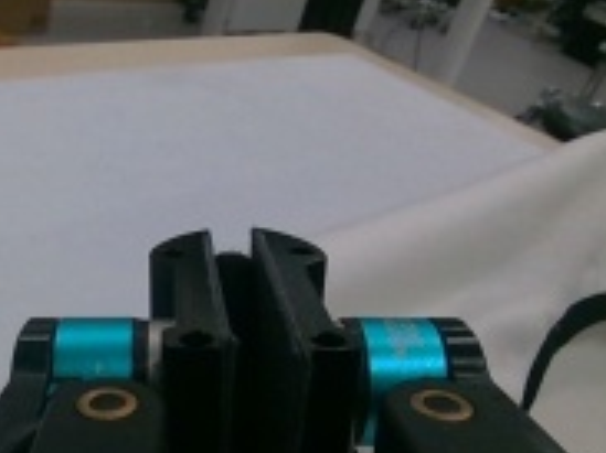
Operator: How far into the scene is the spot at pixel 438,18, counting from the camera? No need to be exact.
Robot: I'd say 2.62 m.
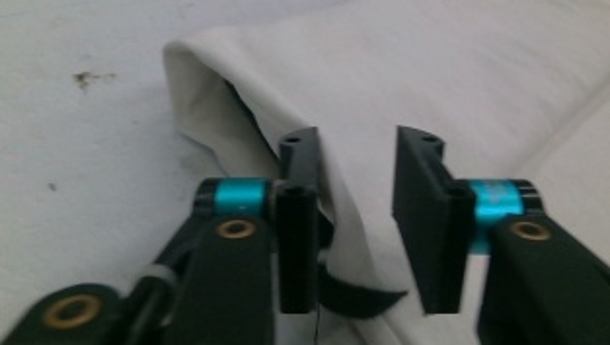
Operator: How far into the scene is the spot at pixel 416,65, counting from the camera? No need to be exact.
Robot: I'd say 0.19 m.
